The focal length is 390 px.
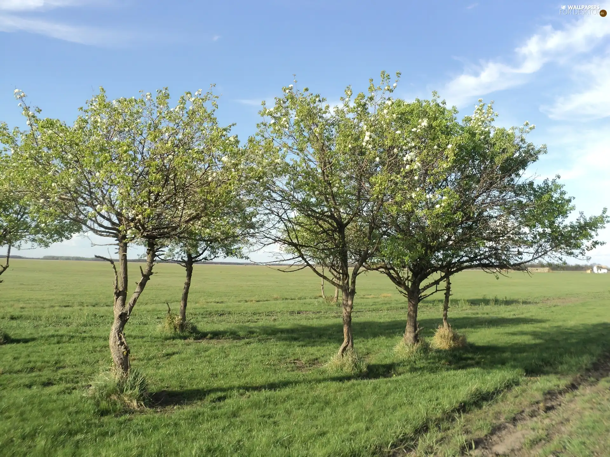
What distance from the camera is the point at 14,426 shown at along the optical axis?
32.0ft

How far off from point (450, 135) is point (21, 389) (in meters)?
18.7

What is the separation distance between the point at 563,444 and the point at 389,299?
47311mm

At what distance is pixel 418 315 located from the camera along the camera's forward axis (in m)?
37.2

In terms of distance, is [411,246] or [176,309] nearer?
[411,246]

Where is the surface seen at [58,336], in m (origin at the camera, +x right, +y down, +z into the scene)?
(-14.35, 6.31, 22.45)

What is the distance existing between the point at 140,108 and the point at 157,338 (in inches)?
568

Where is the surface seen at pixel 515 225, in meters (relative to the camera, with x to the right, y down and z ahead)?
(9.66, -0.14, 17.64)

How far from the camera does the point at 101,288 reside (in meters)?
64.0

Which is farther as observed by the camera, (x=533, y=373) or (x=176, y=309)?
(x=176, y=309)

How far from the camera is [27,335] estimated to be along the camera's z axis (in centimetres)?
2230

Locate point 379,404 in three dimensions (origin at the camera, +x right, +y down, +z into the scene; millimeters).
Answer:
(2327, 5479, 11977)

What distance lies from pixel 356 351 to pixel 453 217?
7.58 meters

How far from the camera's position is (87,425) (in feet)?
33.4

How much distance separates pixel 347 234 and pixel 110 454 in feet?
40.5

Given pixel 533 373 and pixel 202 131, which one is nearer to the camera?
pixel 202 131

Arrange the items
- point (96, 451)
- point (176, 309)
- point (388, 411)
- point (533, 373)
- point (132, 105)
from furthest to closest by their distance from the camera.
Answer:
point (176, 309) → point (533, 373) → point (132, 105) → point (388, 411) → point (96, 451)

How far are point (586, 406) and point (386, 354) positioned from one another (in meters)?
9.19

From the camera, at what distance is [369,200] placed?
15.5m

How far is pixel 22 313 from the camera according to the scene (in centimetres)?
3222

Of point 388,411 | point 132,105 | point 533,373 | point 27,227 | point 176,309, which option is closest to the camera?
point 388,411

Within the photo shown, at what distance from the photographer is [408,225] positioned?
16047mm

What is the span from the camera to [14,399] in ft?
37.9
